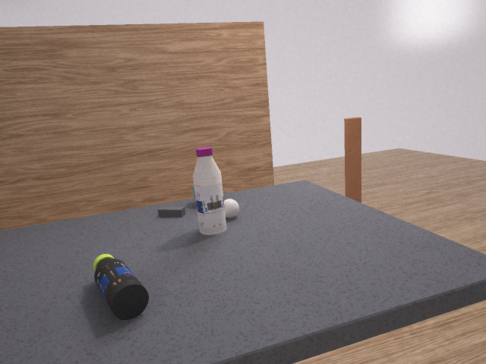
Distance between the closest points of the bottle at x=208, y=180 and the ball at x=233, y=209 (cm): 2.3
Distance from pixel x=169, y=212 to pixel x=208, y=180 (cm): 18.7
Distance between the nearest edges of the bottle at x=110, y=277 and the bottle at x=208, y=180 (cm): 17.3
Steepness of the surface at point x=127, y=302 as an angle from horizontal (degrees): 90
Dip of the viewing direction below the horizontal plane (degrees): 14
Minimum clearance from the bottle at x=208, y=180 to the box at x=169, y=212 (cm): 9.0
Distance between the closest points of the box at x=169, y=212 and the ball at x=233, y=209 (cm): 9.1
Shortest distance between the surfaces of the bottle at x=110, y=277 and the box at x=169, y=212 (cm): 24.3
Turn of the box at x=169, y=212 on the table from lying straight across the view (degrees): 15
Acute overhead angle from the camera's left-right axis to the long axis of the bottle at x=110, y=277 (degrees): 55
